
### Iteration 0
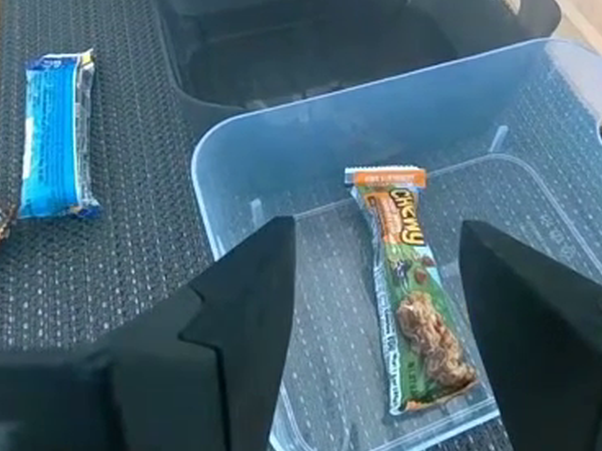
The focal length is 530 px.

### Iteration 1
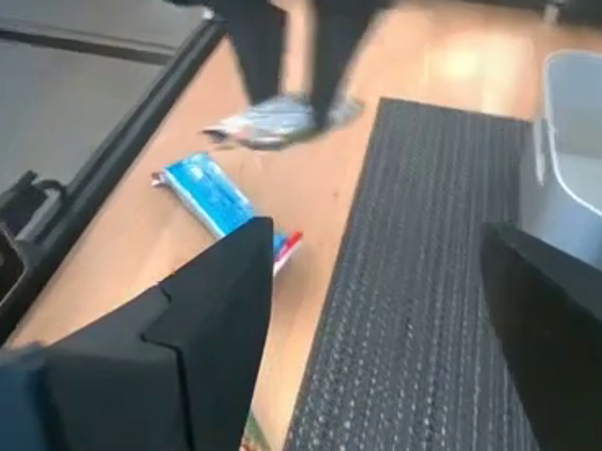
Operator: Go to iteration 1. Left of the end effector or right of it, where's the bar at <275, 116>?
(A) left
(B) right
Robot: (A) left

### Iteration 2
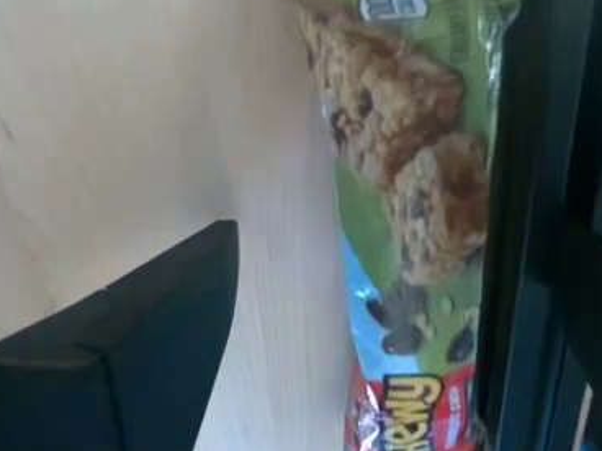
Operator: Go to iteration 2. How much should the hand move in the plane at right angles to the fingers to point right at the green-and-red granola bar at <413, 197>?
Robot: 3 mm to the right; 17 mm up
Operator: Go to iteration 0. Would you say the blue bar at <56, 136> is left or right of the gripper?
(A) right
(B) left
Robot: (B) left
